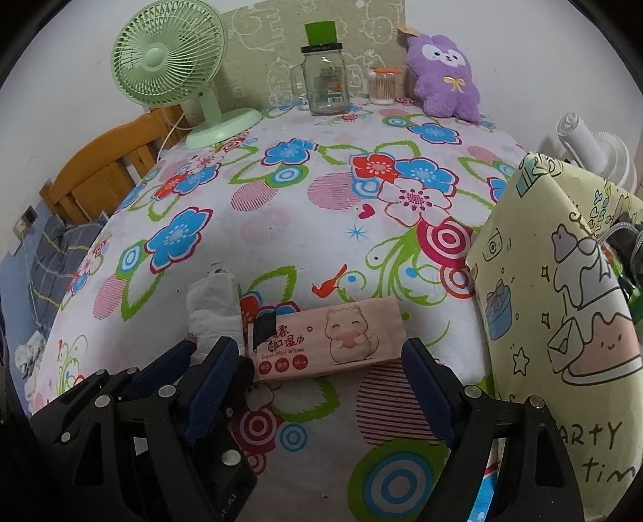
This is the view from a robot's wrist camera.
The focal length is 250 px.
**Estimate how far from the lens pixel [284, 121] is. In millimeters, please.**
395 mm

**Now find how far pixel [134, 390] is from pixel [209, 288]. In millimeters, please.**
85 mm

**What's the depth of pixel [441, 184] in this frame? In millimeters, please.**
222 mm

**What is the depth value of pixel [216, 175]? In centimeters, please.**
30.0 cm

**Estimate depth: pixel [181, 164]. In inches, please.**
14.2 in

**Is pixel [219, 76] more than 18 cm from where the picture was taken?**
Yes

